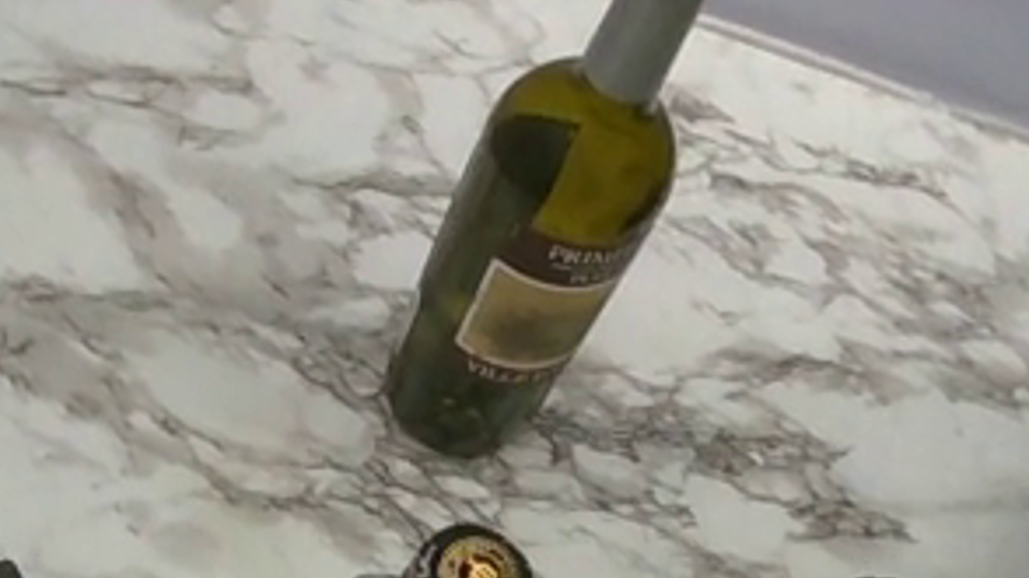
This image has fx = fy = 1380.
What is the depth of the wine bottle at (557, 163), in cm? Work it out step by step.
Physical size ≈ 6.9 cm
Edges: (487, 130), (655, 210)
Size in the image = sqrt((655 - 487)^2 + (210 - 130)^2) = 186 px
Depth = focal length * physical size / size in the image = 1380 * 6.9 / 186 = 51.2 cm
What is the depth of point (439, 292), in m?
0.569
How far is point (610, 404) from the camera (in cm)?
69.0
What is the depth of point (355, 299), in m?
0.676
